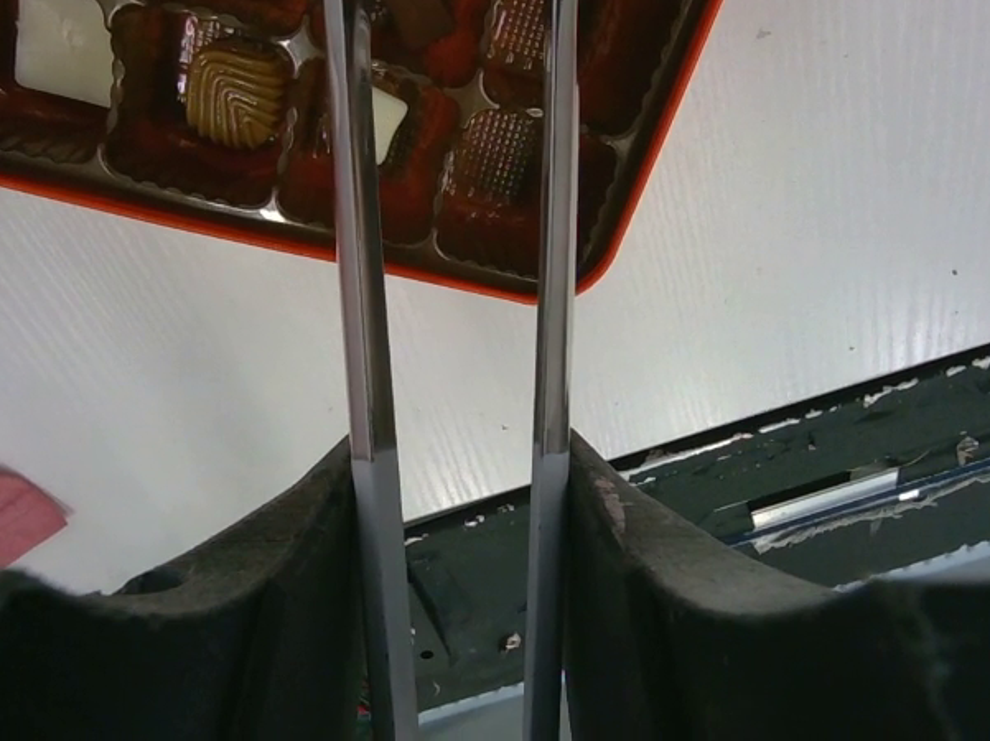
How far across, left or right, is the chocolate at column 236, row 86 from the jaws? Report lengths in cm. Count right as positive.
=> -6.0
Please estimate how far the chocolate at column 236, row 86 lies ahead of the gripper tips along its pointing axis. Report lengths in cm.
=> 9.3
